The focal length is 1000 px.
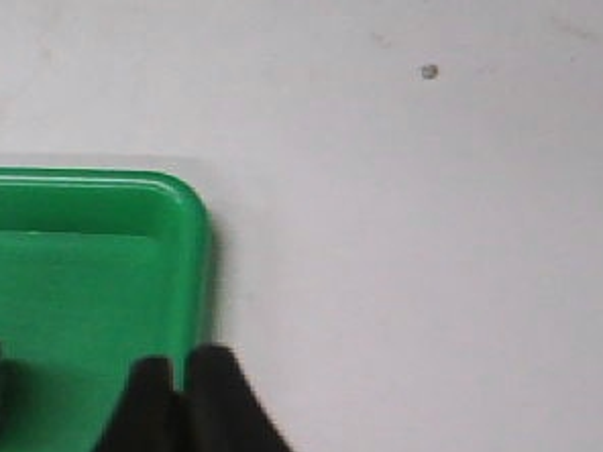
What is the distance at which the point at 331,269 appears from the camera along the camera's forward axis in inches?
17.64

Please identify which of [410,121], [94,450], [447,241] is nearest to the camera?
[94,450]

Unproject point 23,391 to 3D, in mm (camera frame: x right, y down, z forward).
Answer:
(-114, 69, 409)

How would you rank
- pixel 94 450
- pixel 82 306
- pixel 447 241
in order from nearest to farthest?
pixel 94 450
pixel 82 306
pixel 447 241

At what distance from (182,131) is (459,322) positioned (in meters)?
0.158

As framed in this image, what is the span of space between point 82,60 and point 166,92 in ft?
0.165

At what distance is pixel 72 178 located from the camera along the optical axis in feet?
1.433

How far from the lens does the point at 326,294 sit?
44.2 cm

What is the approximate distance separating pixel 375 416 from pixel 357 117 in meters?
0.152

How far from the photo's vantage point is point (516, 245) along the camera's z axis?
46.0 cm

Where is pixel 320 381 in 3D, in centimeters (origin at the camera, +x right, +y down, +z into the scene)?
(0.7, 6.3, 42.0)

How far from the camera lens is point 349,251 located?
1.488 ft

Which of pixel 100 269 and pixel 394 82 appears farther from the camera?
pixel 394 82

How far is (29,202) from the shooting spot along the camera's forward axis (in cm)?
44.0

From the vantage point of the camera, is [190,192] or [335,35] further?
[335,35]

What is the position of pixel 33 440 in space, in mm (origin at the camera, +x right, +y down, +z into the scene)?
(-107, 86, 398)

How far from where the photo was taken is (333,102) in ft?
1.635

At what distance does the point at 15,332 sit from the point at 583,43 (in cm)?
31.3

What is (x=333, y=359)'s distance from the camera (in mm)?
426

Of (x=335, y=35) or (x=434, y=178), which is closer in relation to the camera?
(x=434, y=178)

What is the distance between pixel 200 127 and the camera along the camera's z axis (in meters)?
0.488

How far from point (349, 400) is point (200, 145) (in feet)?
0.470

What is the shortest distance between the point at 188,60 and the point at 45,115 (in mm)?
79
